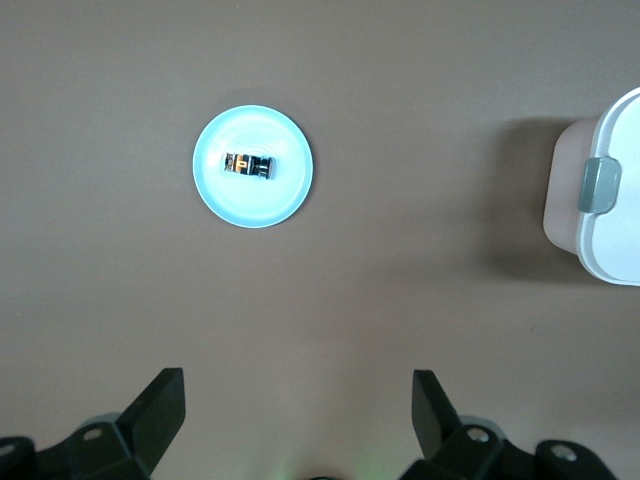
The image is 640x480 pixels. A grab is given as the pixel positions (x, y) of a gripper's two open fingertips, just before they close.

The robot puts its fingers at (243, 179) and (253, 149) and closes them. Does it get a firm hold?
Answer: Yes

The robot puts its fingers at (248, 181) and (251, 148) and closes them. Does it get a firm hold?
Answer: Yes

